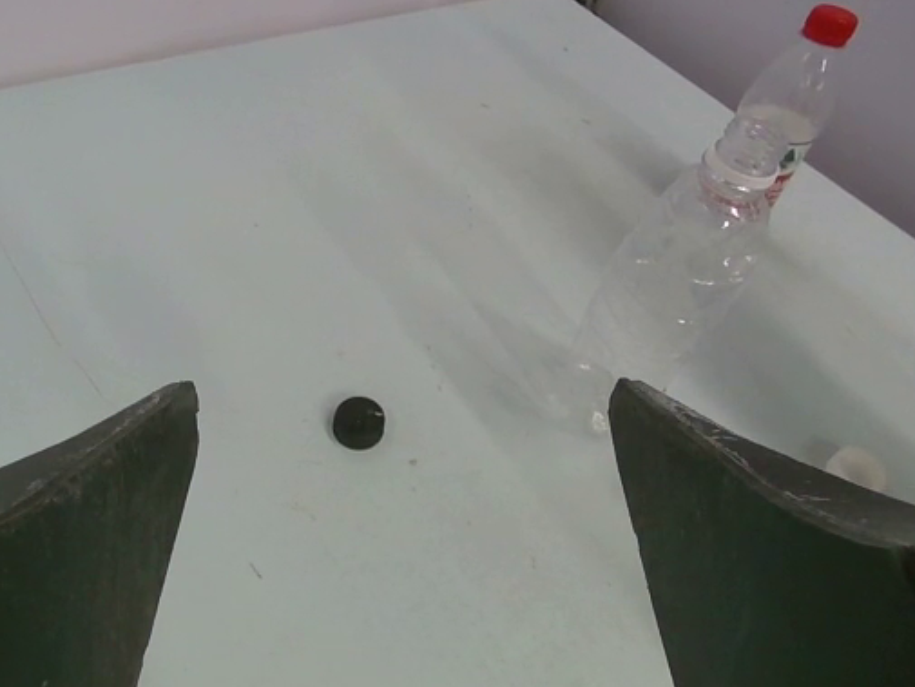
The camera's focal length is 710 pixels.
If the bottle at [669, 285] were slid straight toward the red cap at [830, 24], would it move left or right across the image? Right.
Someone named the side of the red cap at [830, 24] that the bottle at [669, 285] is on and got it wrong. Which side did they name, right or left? Right.
